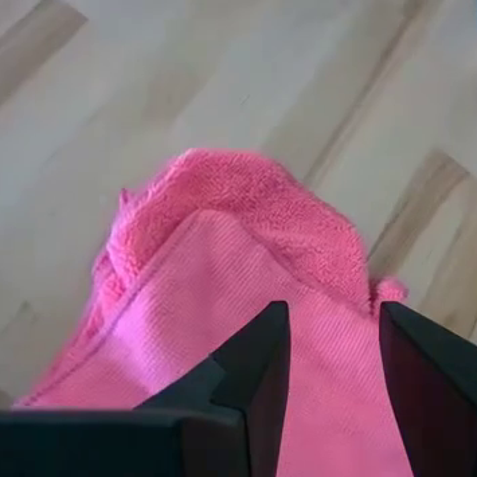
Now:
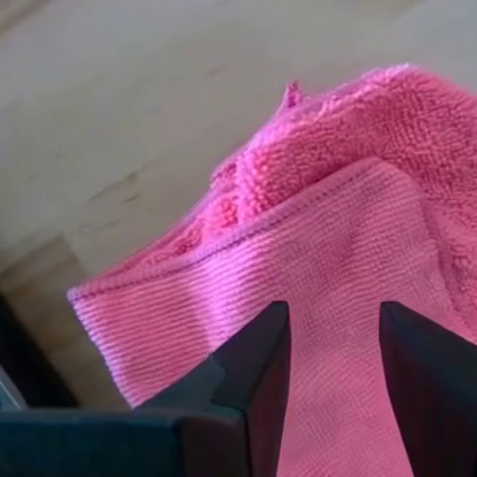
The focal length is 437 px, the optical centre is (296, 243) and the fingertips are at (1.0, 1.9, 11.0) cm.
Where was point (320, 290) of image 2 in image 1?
[206, 306]
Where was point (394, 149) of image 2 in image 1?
[208, 201]
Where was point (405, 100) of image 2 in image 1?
[199, 169]
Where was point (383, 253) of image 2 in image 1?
[234, 264]
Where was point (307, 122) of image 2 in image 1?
[143, 204]
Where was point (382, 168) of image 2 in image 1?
[205, 214]
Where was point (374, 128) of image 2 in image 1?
[188, 193]
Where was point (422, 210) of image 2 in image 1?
[244, 228]
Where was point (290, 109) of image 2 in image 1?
[127, 203]
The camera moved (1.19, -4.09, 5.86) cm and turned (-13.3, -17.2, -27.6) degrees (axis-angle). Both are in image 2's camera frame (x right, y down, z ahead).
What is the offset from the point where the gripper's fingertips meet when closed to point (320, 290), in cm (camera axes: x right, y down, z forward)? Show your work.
Same point in image 1: (206, 306)
Lens distortion: small
Corrected for the turn = (206, 306) rotated by (13.3, 17.2, 27.6) degrees = (340, 190)
Shift in y = 190 - 290 = -100 px
Pixels from centre = 190 - 243 = -53 px
Depth = (focal length * move down - pixels from centre * move ahead) / shift = (437 * (-4.09) - (-53) * 5.86) / (-100) = (-1787.33 - (-310.58)) / (-100) = -1476.75 / (-100) = 14.8 cm
Right of the camera = (x - centre x) * depth / focal length = (320 - 296) * 14.8 / 437 = 0.8 cm
Down from the camera = (y - centre y) * depth / focal length = (290 - 243) * 14.8 / 437 = 1.6 cm
From the fingertips = (right, down, depth) - fingertips = (0.8, 1.6, 14.8) - (1.0, 1.9, 11.0) = (-0.2, -0.3, 3.8) cm
Is that point where the fingertips would close? no
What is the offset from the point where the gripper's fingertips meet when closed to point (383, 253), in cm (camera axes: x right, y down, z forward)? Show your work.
Same point in image 1: (234, 264)
Lens distortion: small
Corrected for the turn = (234, 264) rotated by (13.3, 17.2, 27.6) degrees = (384, 165)
Shift in y = 165 - 253 = -88 px
Pixels from centre = 165 - 243 = -78 px
Depth = (focal length * move down - pixels from centre * move ahead) / shift = (437 * (-4.09) - (-78) * 5.86) / (-88) = (-1787.33 - (-457.08)) / (-88) = -1330.25 / (-88) = 15.1 cm
Right of the camera = (x - centre x) * depth / focal length = (383 - 296) * 15.1 / 437 = 3.0 cm
Down from the camera = (y - centre y) * depth / focal length = (253 - 243) * 15.1 / 437 = 0.3 cm
From the fingertips = (right, down, depth) - fingertips = (3.0, 0.3, 15.1) - (1.0, 1.9, 11.0) = (2.0, -1.6, 4.1) cm
Is that point where the fingertips would close? no
